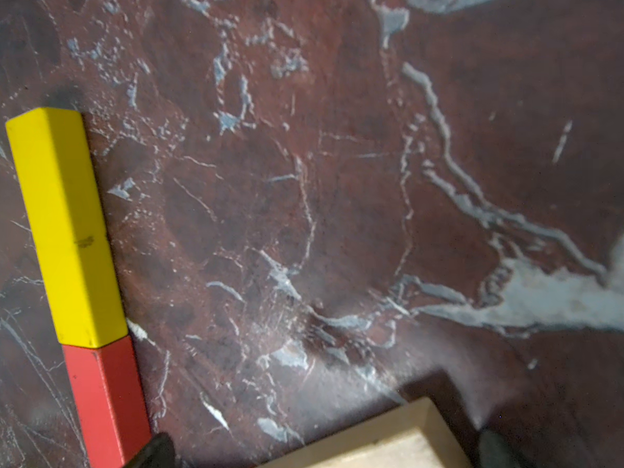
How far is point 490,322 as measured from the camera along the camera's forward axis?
3.46 inches

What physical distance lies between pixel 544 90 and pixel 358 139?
44mm

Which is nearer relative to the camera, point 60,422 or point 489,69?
point 489,69

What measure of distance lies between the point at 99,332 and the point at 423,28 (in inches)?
6.13

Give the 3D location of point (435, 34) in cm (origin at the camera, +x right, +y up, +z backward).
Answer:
(2.9, 4.4, -8.4)

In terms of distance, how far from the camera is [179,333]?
0.144 m

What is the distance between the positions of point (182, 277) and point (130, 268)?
1.21 inches

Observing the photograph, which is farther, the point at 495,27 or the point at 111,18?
the point at 111,18

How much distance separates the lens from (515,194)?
0.081 m

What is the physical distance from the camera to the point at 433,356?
0.316 feet

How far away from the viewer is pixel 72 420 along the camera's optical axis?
200 mm

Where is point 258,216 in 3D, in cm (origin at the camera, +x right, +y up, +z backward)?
(-1.8, 0.5, -11.7)

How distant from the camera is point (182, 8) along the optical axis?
0.118 m

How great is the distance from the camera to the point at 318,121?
0.334ft

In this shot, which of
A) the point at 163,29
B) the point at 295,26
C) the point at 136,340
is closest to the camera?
the point at 295,26

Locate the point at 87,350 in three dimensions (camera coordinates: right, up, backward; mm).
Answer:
(-95, -46, -150)

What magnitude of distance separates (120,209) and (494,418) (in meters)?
0.151

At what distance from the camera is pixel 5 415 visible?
0.790 ft

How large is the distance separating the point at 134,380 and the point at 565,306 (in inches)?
6.56

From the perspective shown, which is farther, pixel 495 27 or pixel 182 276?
pixel 182 276

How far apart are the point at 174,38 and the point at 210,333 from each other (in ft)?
0.321

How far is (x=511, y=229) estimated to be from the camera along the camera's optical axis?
0.271 ft

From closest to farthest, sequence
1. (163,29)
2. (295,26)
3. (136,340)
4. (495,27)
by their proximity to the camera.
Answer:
(495,27) → (295,26) → (163,29) → (136,340)
